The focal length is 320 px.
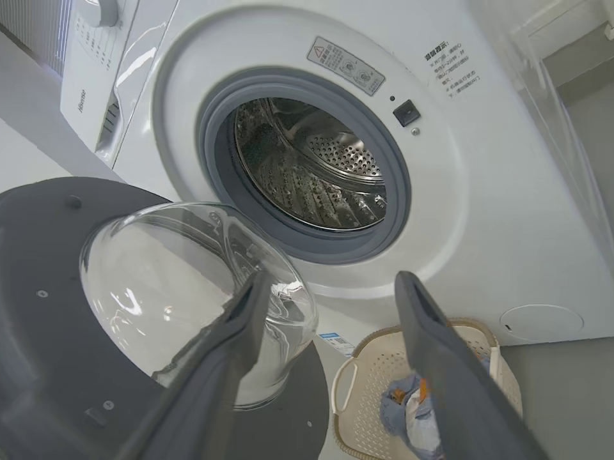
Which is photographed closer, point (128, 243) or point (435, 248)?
point (128, 243)

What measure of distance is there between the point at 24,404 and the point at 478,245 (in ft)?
1.433

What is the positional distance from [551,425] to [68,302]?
59.0 cm

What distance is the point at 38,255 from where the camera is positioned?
0.838ft

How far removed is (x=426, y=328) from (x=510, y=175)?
30.0 cm

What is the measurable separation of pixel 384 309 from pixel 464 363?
52.7 centimetres

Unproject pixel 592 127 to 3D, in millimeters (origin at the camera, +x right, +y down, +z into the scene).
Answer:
(709, -256, 736)

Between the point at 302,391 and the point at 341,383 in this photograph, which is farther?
the point at 341,383

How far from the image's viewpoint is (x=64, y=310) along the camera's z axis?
242mm

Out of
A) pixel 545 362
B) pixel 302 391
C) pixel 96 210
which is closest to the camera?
pixel 96 210

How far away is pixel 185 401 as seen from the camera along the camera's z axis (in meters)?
0.062

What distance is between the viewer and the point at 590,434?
0.377 m

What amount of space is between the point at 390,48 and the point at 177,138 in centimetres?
33.6

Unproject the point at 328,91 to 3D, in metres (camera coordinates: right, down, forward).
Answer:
(0.023, -0.149, 0.339)

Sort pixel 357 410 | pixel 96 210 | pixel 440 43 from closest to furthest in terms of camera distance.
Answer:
pixel 440 43 → pixel 96 210 → pixel 357 410

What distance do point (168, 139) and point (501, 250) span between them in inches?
19.08

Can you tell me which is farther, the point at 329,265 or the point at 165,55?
the point at 329,265

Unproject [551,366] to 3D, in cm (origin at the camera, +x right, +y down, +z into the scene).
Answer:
(37.7, 21.1, 46.4)

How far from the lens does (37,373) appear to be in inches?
8.01

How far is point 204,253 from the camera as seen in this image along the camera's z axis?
312 millimetres

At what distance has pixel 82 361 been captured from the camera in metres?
0.228

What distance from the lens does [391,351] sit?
607 mm

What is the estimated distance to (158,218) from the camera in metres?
0.304
